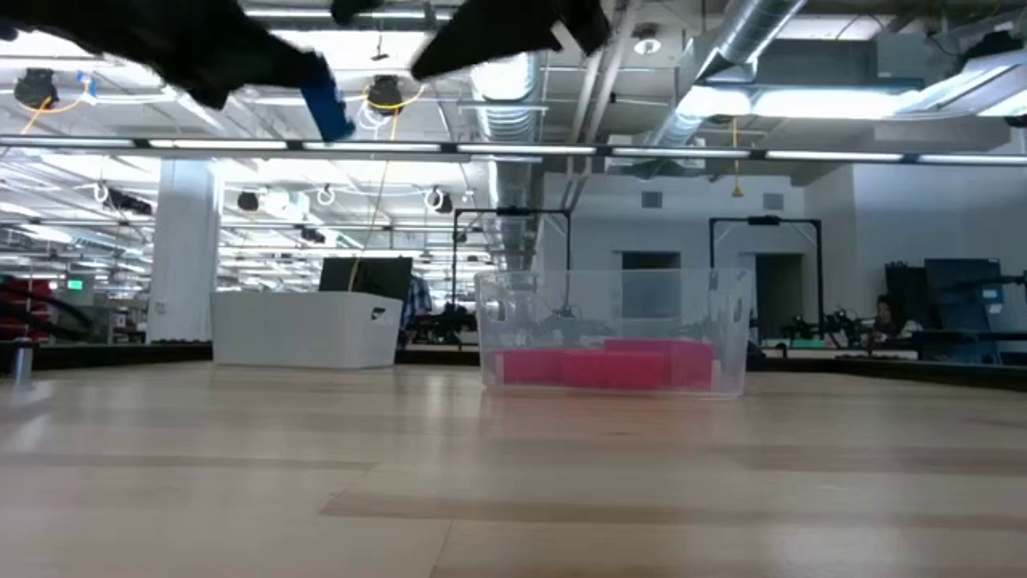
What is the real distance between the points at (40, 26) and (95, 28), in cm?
3.5
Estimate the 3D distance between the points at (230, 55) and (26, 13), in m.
0.111
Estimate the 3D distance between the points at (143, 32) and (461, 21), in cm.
16.1
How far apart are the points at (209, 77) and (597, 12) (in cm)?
28.7
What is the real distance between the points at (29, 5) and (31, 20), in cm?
1.2
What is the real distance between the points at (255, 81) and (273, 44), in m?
0.043
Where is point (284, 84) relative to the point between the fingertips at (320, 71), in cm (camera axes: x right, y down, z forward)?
-2.7, 0.7, 0.5
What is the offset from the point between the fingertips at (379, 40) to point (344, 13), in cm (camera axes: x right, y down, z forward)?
-0.6, 0.4, -3.3
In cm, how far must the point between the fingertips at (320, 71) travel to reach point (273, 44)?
3.6
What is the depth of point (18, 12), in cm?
30.6
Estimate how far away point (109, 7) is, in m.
0.256
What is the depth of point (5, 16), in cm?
31.2
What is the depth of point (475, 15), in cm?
27.0
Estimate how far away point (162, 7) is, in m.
0.299
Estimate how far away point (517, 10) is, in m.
0.263
